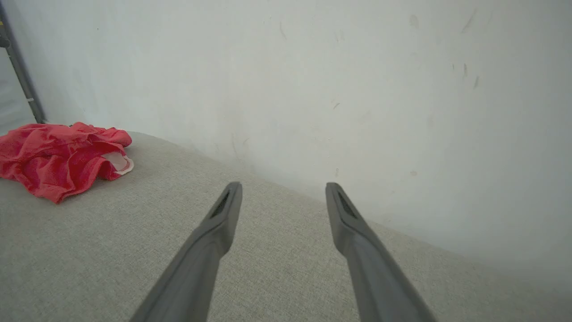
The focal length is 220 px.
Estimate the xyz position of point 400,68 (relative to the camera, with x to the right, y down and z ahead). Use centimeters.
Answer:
(16.4, -12.9, 30.4)

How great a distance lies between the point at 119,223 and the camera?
24.2cm

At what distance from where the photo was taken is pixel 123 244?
21.8cm

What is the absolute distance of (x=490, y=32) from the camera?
242 millimetres

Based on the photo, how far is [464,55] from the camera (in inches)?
10.36

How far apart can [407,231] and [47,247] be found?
497mm

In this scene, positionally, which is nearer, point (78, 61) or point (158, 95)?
point (158, 95)

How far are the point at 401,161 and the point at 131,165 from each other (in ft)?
1.41

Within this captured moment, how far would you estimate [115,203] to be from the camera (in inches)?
10.62

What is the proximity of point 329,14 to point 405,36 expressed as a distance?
11.4 centimetres

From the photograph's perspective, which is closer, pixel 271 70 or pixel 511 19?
pixel 511 19

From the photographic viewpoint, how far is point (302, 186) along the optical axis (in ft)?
1.58

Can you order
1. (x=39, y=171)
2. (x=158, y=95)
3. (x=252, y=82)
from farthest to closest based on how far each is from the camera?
(x=158, y=95) > (x=252, y=82) > (x=39, y=171)

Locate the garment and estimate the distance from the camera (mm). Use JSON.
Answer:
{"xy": [54, 156], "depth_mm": 292}

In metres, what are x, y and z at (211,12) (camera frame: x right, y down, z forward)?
(-0.140, -0.288, 0.421)

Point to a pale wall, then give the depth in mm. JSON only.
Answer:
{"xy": [357, 89], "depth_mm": 345}

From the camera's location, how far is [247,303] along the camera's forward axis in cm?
18.2

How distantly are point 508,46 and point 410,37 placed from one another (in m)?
0.11

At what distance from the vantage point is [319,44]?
346 mm
